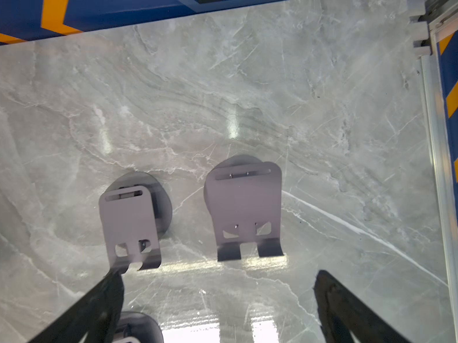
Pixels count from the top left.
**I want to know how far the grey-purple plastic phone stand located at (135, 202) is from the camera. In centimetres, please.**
about 21.5 cm

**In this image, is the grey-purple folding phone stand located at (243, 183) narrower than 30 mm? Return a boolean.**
false

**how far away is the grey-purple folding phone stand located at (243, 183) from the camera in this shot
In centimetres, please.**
about 15.4 cm

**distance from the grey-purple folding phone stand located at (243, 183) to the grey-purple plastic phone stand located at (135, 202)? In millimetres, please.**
about 129 mm

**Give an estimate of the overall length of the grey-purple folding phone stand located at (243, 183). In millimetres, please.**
about 94 mm

